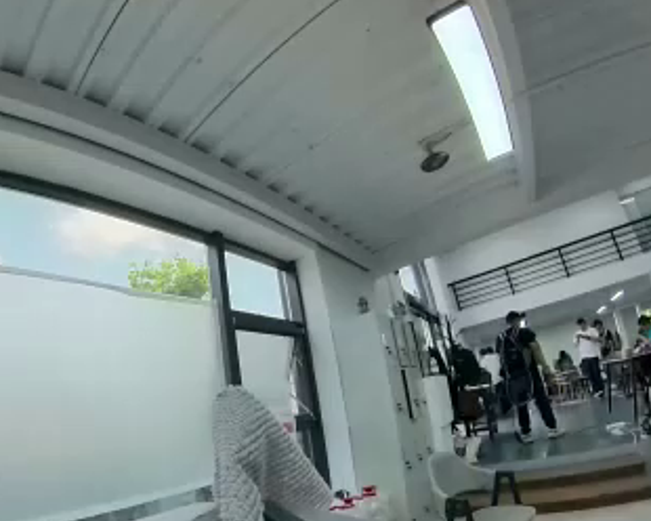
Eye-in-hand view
Which of the two, the grey knit cloth seen at <259, 459> or point <129, 248>, is further from the camera? Point <129, 248>
Would you say point <347, 335> sits under 2 m away from the camera? Yes or no? No
the depth at point <421, 175> in m? 3.0 m
